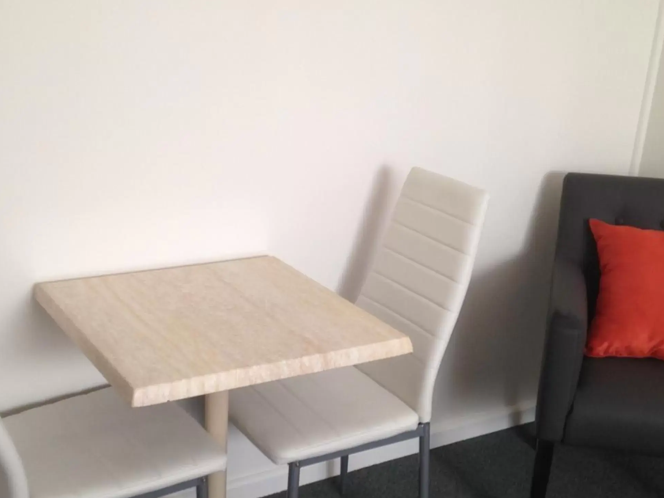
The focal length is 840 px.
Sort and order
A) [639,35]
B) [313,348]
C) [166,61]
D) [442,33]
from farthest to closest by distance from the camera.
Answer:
[639,35] → [442,33] → [166,61] → [313,348]

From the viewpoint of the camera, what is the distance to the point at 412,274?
209cm

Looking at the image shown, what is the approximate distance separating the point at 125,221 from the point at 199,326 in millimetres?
416

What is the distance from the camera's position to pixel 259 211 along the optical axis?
215cm

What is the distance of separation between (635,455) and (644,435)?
0.61 meters

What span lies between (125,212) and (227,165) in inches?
10.9

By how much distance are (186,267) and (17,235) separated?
40 cm

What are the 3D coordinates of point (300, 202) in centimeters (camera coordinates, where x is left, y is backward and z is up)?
(8, -221, 12)

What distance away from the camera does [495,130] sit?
2.51m

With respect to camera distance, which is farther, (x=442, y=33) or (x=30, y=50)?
(x=442, y=33)

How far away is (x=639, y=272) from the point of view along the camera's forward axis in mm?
2361

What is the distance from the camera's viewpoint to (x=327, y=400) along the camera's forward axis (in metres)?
2.00

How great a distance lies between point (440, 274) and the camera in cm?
201

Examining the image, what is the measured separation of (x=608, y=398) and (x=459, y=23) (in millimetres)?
1076

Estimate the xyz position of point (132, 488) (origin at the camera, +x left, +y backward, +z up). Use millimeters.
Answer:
(394, -1627, -474)

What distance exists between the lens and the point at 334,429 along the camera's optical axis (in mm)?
1887

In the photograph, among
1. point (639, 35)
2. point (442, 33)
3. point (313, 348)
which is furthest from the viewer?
point (639, 35)

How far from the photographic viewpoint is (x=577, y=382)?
2195 millimetres

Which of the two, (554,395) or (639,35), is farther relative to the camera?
(639,35)

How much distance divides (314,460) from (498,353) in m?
1.10

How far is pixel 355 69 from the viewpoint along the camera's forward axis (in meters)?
2.19

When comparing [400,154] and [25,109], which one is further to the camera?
[400,154]

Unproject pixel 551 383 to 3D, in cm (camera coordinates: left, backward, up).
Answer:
(-56, -212, -34)
